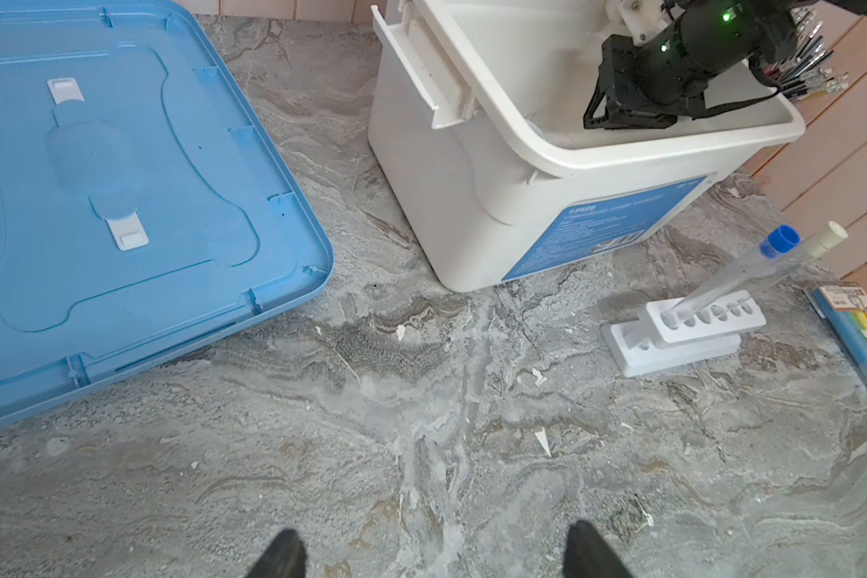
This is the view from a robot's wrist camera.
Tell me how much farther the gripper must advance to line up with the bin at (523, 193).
22.5 centimeters.
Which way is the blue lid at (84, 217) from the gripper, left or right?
Left.
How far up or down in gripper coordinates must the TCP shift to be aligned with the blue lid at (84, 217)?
Down: 3.3 centimeters.
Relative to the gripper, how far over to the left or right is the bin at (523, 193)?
Right: 5.8 centimeters.
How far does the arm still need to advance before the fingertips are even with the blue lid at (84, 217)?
25.7 centimeters.
